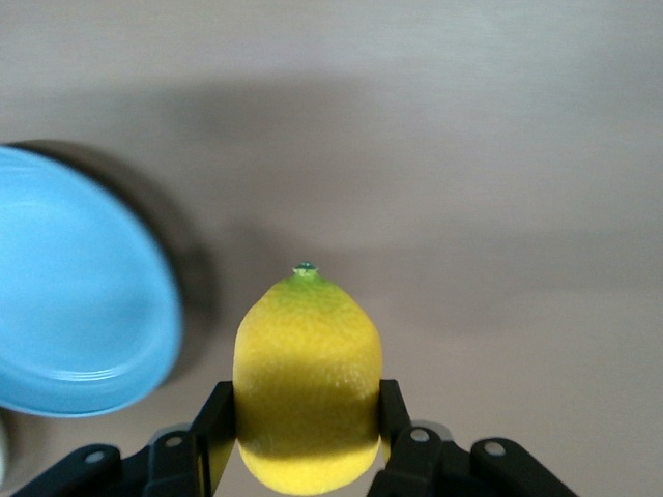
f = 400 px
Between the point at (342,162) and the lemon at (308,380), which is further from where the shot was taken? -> point at (342,162)
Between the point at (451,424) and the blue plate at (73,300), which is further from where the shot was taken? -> point at (451,424)
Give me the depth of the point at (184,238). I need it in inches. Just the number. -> 10.1
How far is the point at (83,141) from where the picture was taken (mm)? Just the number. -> 235
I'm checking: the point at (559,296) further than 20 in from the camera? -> no
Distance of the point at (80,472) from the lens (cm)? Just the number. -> 9.8
